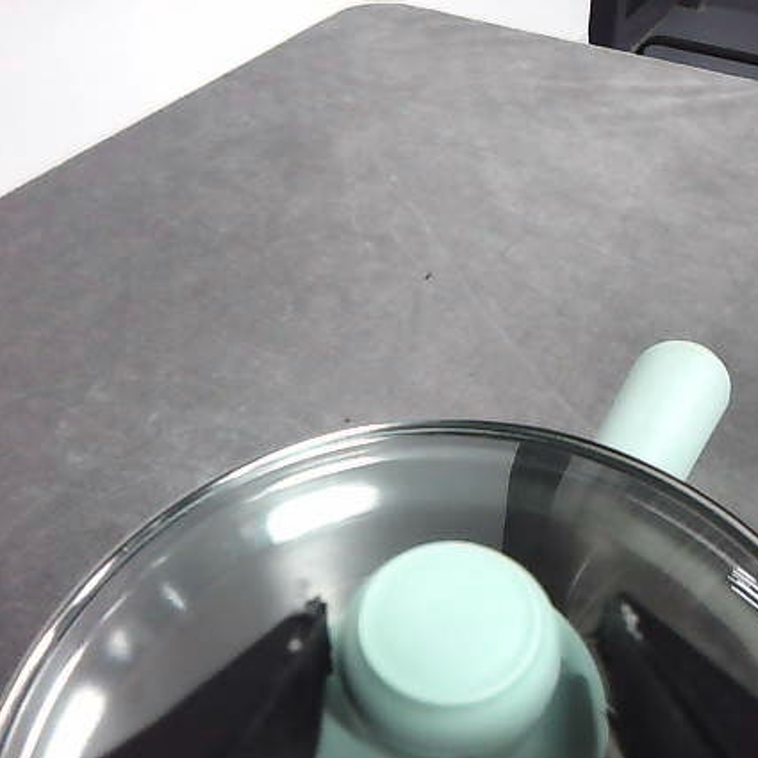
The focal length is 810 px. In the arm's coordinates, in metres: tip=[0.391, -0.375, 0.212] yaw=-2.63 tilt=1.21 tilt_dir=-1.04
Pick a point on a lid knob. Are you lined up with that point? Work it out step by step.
Lid knob: pixel (452, 628)
Spot straight below the gripper: (475, 623)
Offset right in the picture: about -0.003 m
Offset up in the picture: about -0.007 m
Picture right, in the arm's axes = (cos(yaw), sin(yaw)) = (cos(-2.63), sin(-2.63)) = (-0.872, -0.490)
Picture up, in the arm's axes = (-sin(yaw), cos(yaw)) = (0.490, -0.872)
Move = offset right * picture right + offset up * picture up = -0.003 * (-0.872, -0.490) + (-0.007) * (0.490, -0.872) = (-0.001, 0.008) m
Target = tip + move = (0.391, -0.375) + (-0.001, 0.008) = (0.390, -0.367) m
Distance to move = sqrt((-0.001)^2 + 0.008^2) = 0.008 m
Lined up (within 0.02 m)? 0.008 < 0.02, so yes
